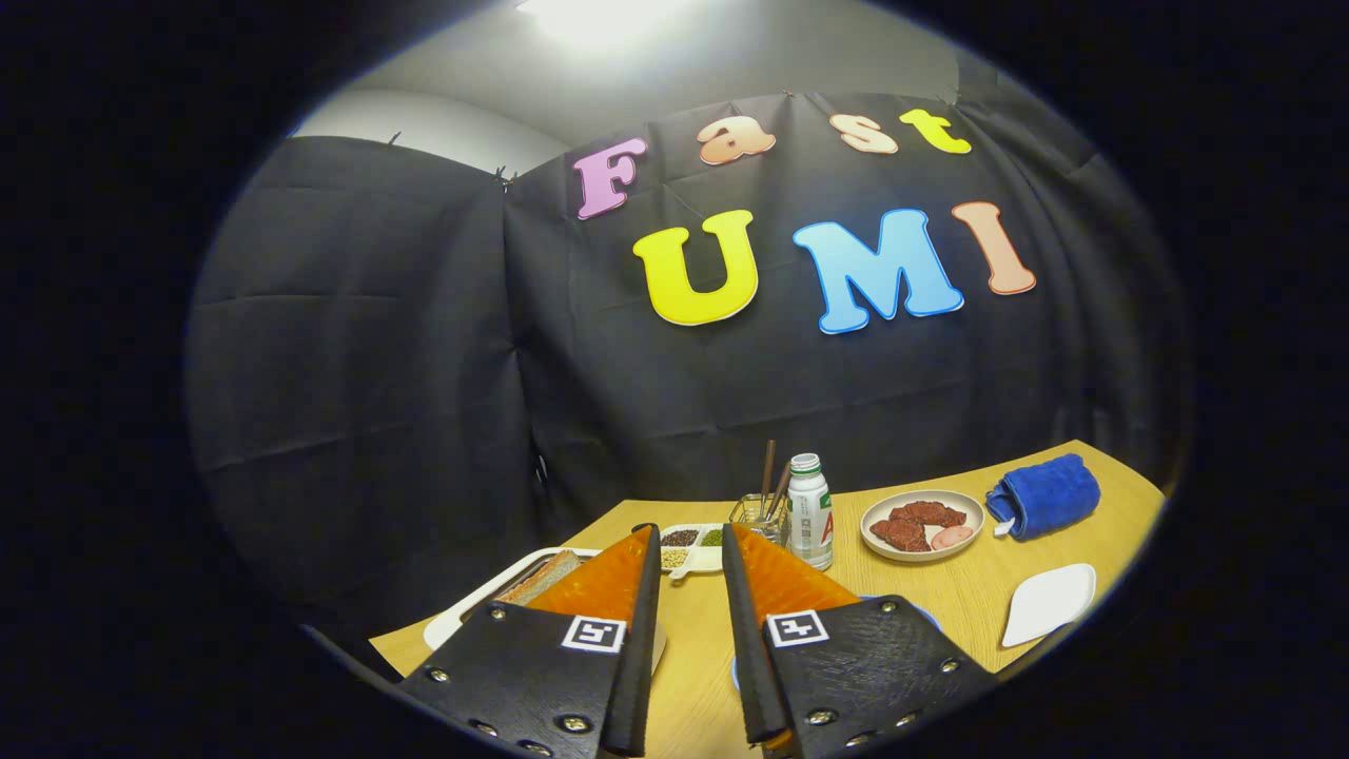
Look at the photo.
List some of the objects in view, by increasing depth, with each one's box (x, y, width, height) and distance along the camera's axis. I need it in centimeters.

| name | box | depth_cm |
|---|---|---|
| white green bottle | [787, 453, 47, 118] | 39.5 |
| brown meat piece | [871, 519, 60, 33] | 39.7 |
| brown meat piece | [891, 501, 75, 26] | 44.0 |
| small white tray | [661, 523, 62, 58] | 49.0 |
| clear glass cup | [728, 493, 59, 53] | 51.9 |
| colorful foam letter | [793, 209, 170, 125] | 61.4 |
| colorful foam letter | [633, 210, 125, 116] | 84.1 |
| colorful foam letter | [573, 138, 74, 82] | 88.4 |

